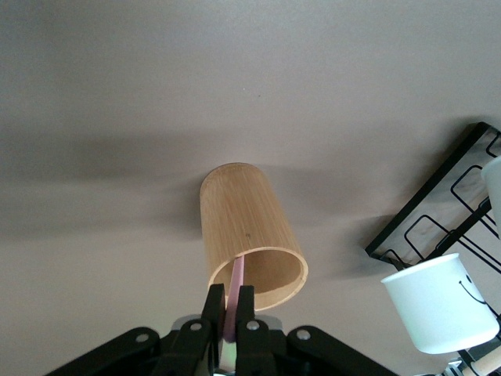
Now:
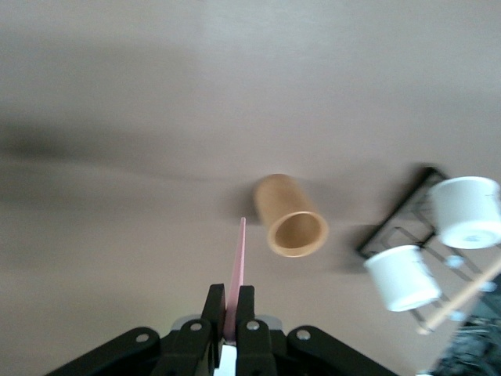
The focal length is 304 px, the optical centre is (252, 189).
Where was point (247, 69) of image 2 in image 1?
out of view
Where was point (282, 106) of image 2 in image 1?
[216, 48]
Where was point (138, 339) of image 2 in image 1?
on the gripper
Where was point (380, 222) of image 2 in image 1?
[399, 210]
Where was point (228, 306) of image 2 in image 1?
on the gripper
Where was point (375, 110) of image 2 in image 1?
[387, 36]
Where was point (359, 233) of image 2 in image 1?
[369, 228]
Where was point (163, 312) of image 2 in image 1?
hidden
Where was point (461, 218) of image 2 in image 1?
out of view
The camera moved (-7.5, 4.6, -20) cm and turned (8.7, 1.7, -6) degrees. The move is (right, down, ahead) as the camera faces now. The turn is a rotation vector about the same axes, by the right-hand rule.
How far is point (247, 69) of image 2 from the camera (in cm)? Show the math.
Same point in image 1: out of view, so can't triangulate
Depth ≈ 43.4 cm
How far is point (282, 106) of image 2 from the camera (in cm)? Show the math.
Same point in image 1: (216, 48)
Lens distortion: small
Corrected for the turn = (216, 48) rotated by (-8.7, -1.7, 6) degrees = (221, 97)
Parallax in x = 221 - 282 = -61 px
Pixels from centre = 221 - 252 = -31 px
Depth = (focal length × move right - pixels from centre × move ahead) / parallax = (304 × (-7.5) - (-31) × (-20)) / (-61) = (-2280 - 620) / (-61) = -2900 / (-61) = 47.5 cm
